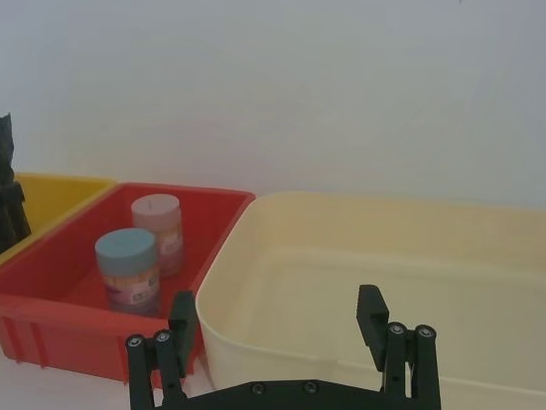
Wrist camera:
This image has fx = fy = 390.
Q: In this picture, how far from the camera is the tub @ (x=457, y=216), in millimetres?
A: about 426 mm
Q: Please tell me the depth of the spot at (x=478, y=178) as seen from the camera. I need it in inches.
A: about 17.9 in
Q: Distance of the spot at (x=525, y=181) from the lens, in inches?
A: about 17.6 in
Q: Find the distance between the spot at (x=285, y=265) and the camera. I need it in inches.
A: about 17.4 in
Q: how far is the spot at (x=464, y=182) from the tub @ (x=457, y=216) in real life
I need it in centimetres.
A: about 5.8 cm
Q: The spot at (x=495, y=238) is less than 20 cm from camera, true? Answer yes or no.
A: no
